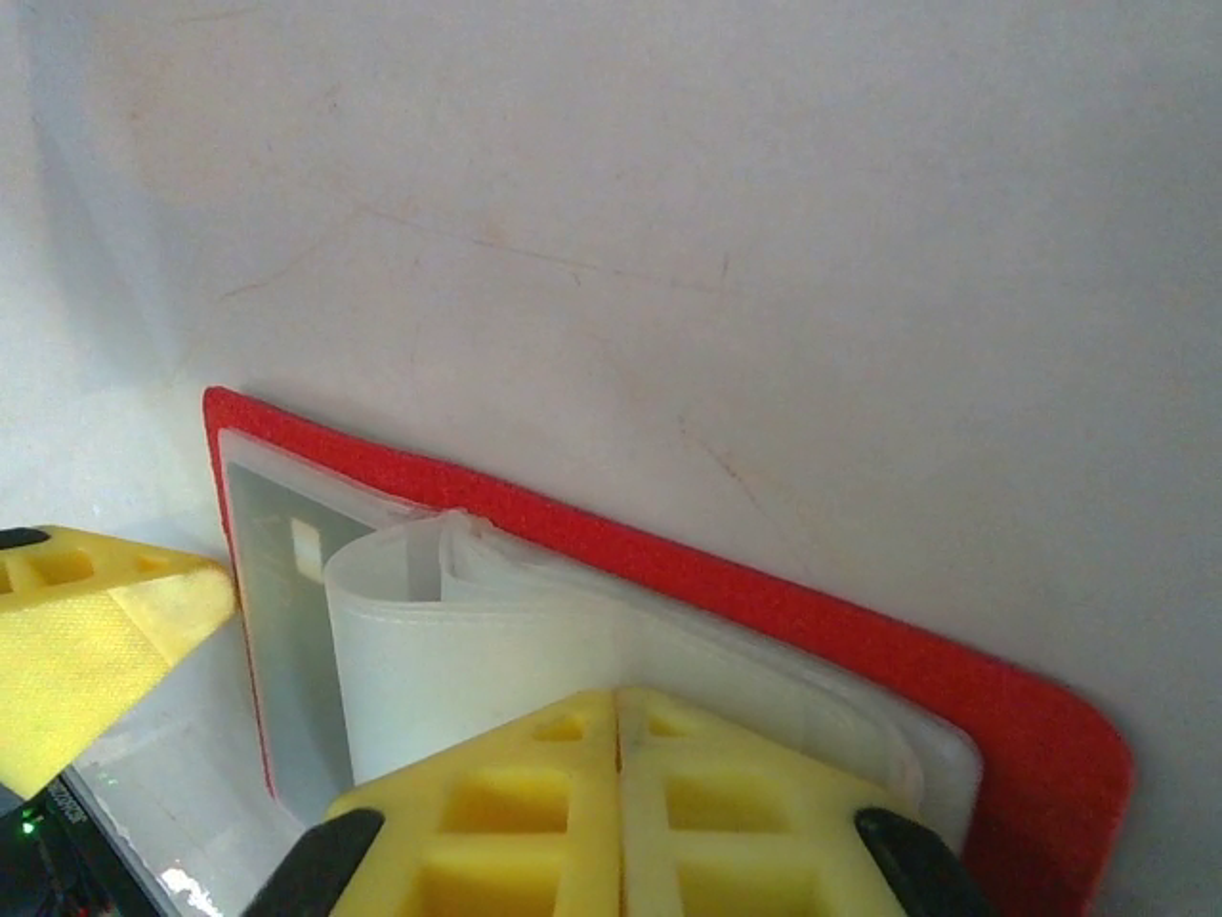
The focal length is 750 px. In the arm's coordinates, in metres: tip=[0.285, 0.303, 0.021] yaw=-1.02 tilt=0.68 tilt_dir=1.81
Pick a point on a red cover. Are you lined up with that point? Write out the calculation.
Red cover: at (1058, 765)
Going straight down, the gripper lands at: (652, 699)
Error right in the image ≈ 0.046 m
Error up in the image ≈ 0.013 m (measured parallel to the ground, though from here the point appears below the landing spot)
Image right, in the arm's axes = (cos(yaw), sin(yaw)) = (cos(-1.02), sin(-1.02)) = (0.523, -0.852)
Image up, in the arm's axes = (-sin(yaw), cos(yaw)) = (0.852, 0.523)
Move = error right * image right + error up * image up = 0.046 * (0.523, -0.852) + 0.013 * (0.852, 0.523) = (0.035, -0.032) m
Target = tip + move = (0.285, 0.303) + (0.035, -0.032) = (0.320, 0.271) m
Distance to move = sqrt(0.035^2 + (-0.032)^2) = 0.047 m
Lined up (within 0.02 m)? 0.047 >= 0.02, so no
